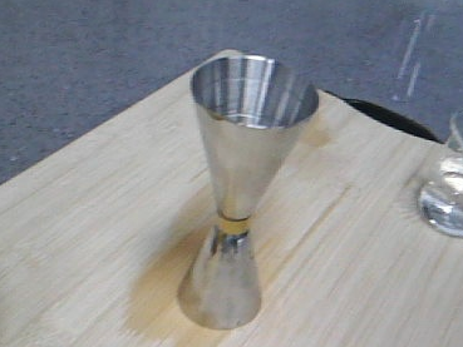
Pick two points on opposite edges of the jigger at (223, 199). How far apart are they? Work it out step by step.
Actual size ~ 12.1 cm
Edges: (189, 317), (265, 57)
Apparent size = sqrt((265 - 189)**2 + (317 - 57)**2) = 271 px
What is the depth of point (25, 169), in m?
0.365
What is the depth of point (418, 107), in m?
0.504
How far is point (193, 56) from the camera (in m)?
0.495
